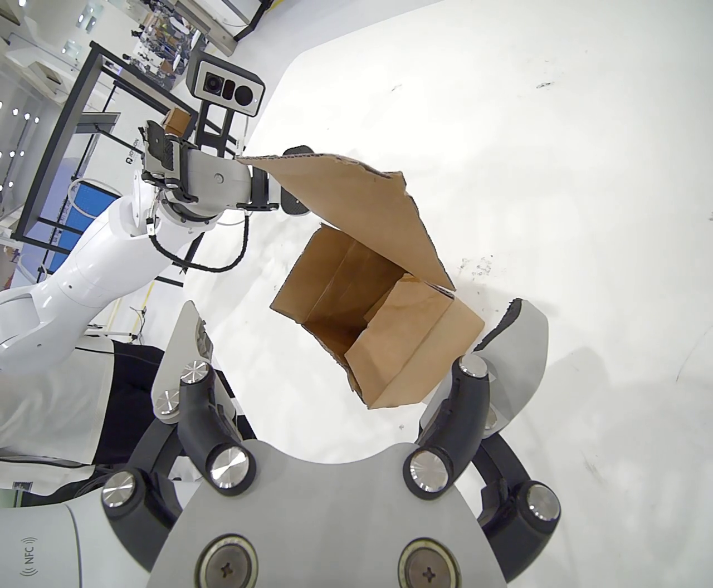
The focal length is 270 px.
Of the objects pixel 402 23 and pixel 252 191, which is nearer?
pixel 252 191

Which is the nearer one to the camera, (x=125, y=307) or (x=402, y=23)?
(x=402, y=23)

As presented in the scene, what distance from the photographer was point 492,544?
0.183 ft

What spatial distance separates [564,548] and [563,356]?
10.7 cm

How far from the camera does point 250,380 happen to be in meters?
0.362

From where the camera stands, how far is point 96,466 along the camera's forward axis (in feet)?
1.994

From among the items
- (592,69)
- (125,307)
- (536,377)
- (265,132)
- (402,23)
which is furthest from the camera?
(125,307)

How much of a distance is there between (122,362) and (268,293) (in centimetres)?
65.7

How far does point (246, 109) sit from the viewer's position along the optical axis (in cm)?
26.6

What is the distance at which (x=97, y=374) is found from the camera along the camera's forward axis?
0.670m

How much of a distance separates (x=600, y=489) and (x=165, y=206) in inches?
15.94

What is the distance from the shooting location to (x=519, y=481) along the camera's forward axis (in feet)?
0.234

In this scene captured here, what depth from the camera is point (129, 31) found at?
346.5cm

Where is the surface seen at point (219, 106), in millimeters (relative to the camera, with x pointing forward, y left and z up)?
(252, 116, 173)

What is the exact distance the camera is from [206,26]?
3052 mm

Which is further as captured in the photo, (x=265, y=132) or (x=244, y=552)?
(x=265, y=132)

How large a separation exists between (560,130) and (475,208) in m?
0.086

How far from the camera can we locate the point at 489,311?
192 millimetres

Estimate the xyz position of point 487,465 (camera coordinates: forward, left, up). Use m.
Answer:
(0.078, -0.046, -0.056)

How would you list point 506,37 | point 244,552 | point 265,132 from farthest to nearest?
point 265,132 > point 506,37 > point 244,552

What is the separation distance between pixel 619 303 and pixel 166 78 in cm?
523.8

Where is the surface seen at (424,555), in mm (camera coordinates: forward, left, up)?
(46, -16, -50)

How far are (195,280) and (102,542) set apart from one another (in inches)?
18.15
